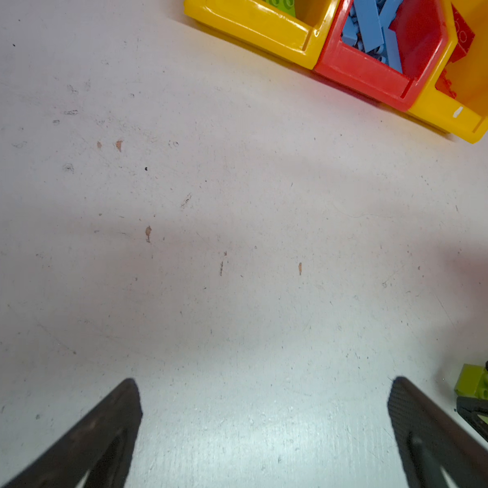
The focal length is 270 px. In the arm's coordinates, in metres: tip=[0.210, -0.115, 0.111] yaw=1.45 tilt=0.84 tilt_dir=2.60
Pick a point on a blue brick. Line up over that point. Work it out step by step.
Blue brick: pixel (372, 38)
Spot straight below the gripper: (198, 362)
Gap right in the picture ≈ 0.150 m
Gap up in the picture ≈ 0.288 m
Picture right, in the arm's axes = (cos(yaw), sin(yaw)) = (cos(1.45), sin(1.45)) = (0.121, 0.993)
Picture up, in the arm's axes = (-sin(yaw), cos(yaw)) = (-0.993, 0.121)
Move = gap right × picture right + gap up × picture up = 0.150 × (0.121, 0.993) + 0.288 × (-0.993, 0.121) = (-0.268, 0.184) m
Goal = tip + move = (0.210, -0.115) + (-0.268, 0.184) = (-0.058, 0.069) m
Length of the move = √((-0.268)² + 0.184²) = 0.325 m
Lined up to begin with (within 0.02 m)? 0.325 ≥ 0.02, so no
